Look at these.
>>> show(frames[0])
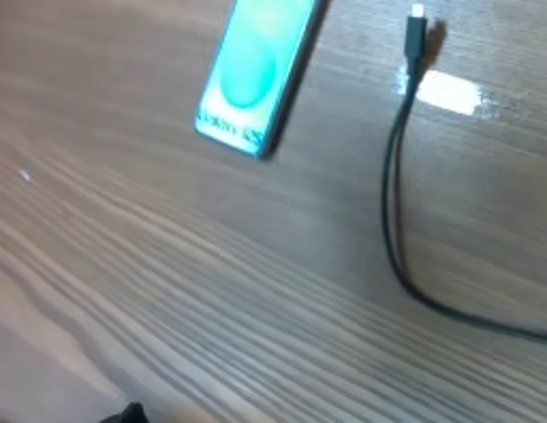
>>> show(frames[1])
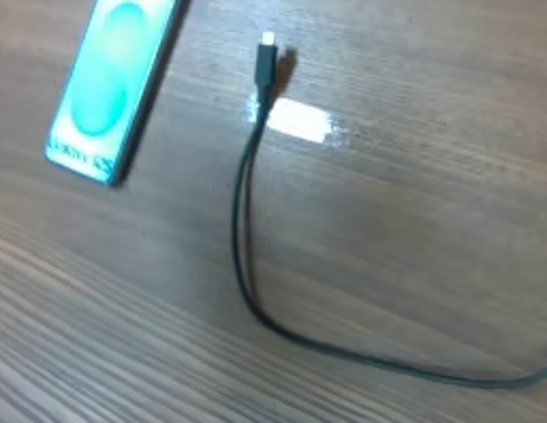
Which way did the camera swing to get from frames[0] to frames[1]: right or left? right
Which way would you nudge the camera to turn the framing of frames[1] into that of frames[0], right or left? left
